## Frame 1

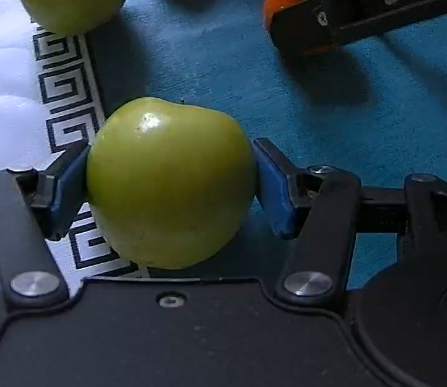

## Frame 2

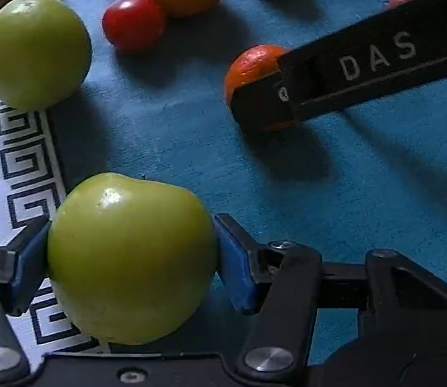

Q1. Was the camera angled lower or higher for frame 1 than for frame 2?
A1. lower

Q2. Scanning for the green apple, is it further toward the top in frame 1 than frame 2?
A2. yes

